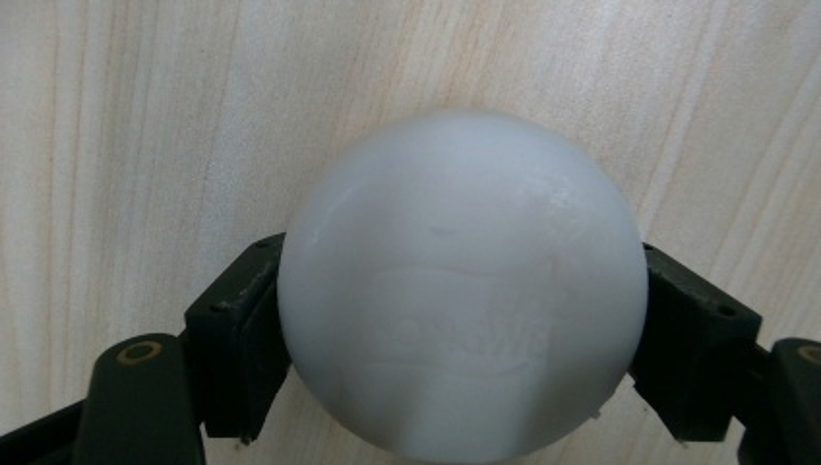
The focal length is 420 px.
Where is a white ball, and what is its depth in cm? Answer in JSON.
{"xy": [463, 268], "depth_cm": 6.5}
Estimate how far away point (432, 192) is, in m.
0.065
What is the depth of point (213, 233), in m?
0.104
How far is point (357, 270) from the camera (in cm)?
6.7
